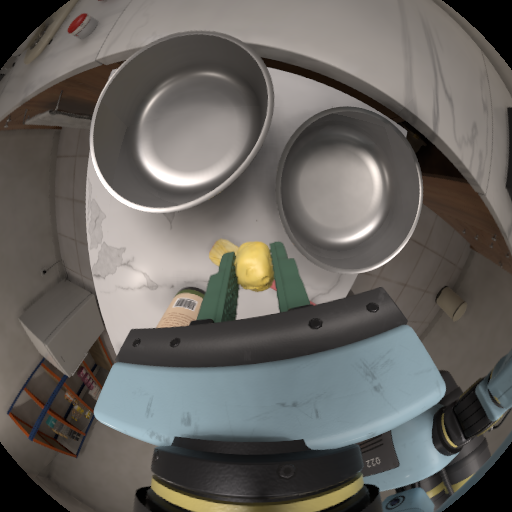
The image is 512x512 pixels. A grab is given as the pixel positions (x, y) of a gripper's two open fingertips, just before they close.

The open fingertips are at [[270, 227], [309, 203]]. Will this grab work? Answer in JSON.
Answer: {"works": true}

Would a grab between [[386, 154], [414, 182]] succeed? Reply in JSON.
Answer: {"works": false, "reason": "slips"}

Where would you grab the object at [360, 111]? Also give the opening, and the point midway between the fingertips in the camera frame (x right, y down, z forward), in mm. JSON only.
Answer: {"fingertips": [[261, 197], [310, 195]], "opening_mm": 65, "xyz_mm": [40, -77, 236]}

